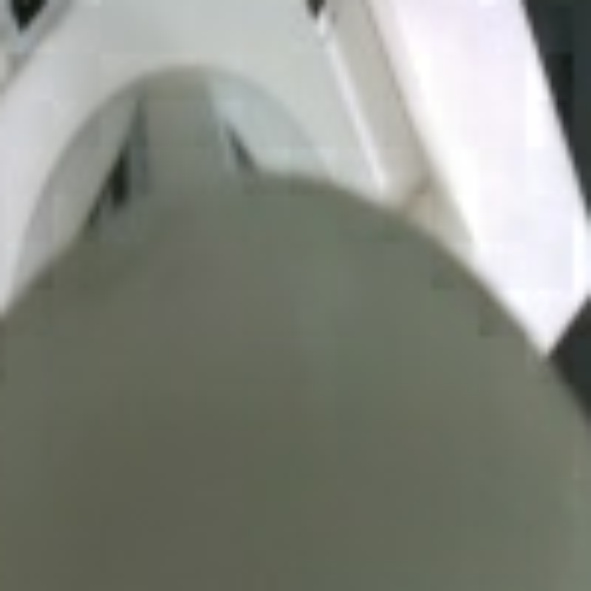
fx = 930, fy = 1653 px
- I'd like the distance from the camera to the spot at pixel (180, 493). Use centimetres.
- Estimated at 6.1 cm.
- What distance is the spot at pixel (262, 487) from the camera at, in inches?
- Somewhere near 2.4 in.
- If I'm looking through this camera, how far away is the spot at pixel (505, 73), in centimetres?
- It's 17.2 cm away.
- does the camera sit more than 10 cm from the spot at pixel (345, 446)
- No
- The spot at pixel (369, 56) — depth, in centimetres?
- About 18.5 cm from the camera.
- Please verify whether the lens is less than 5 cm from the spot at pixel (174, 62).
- No
